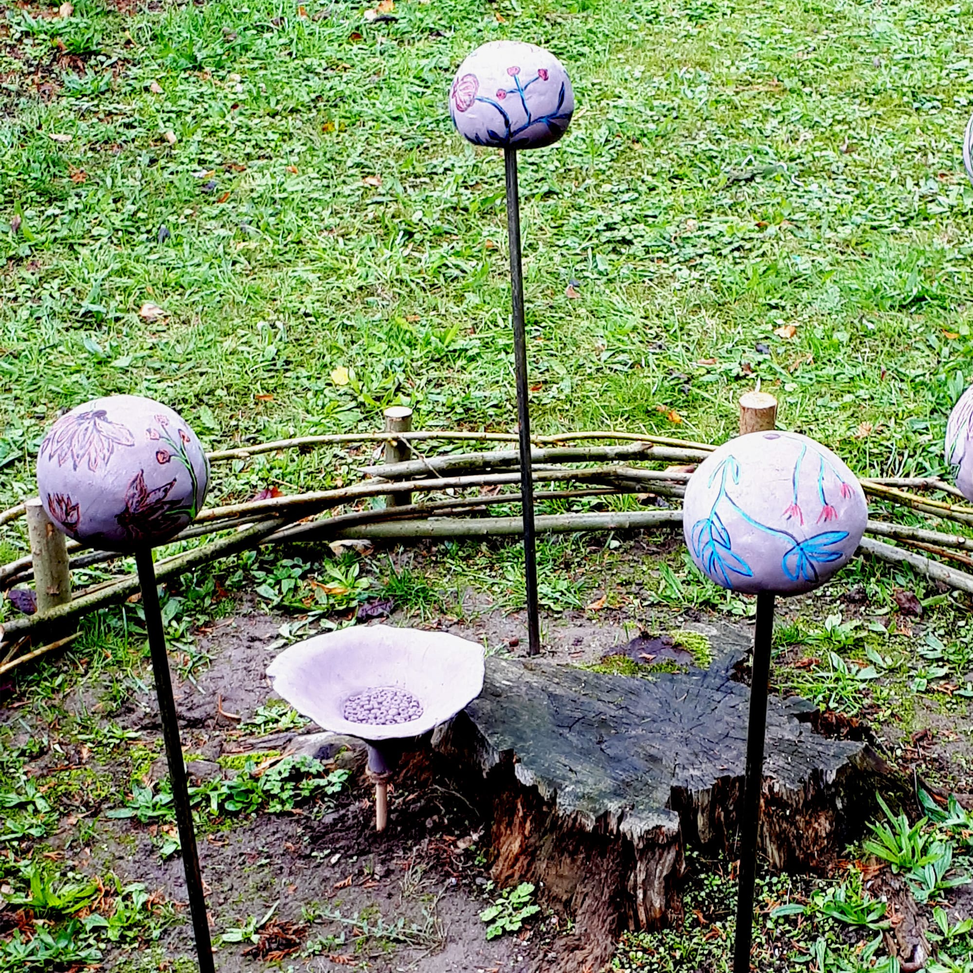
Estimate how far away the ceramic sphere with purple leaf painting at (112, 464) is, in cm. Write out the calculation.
Endpoints: (36, 472), (210, 472)
True size ≈ 30.1 cm
Size in pixels = 210 − 36 = 174 px
Focal length ≈ 1200 px
Depth = focal length × true size / size in pixels = 1200 × 30.1 / 174 = 207.6 cm
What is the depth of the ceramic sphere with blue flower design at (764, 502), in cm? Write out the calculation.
Endpoints: (682, 513), (867, 513)
True size ≈ 29.9 cm
Size in pixels = 867 − 682 = 185 px
Depth = focal length × true size / size in pixels = 1200 × 29.9 / 185 = 193.9 cm
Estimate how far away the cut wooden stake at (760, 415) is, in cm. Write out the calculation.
Endpoints: (756, 391), (756, 432)
True size ≈ 11.7 cm
Size in pixels = 432 − 391 = 41 px
Depth = focal length × true size / size in pixels = 1200 × 11.7 / 41 = 342.4 cm
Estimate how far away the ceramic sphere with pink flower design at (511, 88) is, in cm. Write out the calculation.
Endpoints: (449, 96), (573, 96)
True size ≈ 32.4 cm
Size in pixels = 573 − 449 = 124 px
Depth = focal length × true size / size in pixels = 1200 × 32.4 / 124 = 313.5 cm
